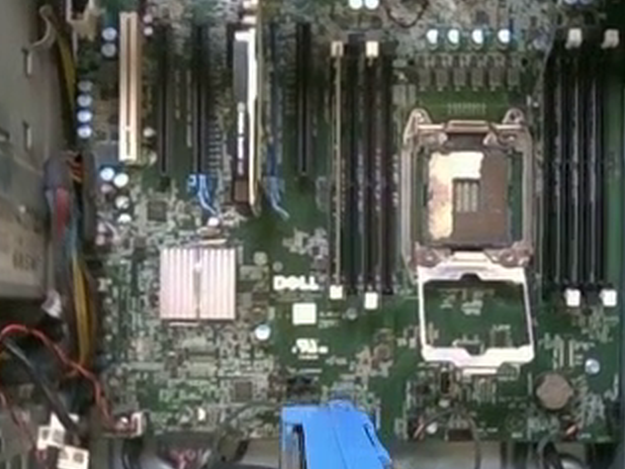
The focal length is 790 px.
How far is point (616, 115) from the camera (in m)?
0.46
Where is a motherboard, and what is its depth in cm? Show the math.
Pixel: (355, 153)
Edge pixels: (93, 183), (618, 183)
Apparent size = 618 - 93 = 525 px
True size ≈ 31.2 cm
Distance = focal length * true size / apparent size = 790 * 31.2 / 525 = 46.9 cm
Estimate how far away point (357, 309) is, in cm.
46.7
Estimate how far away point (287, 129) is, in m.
0.46
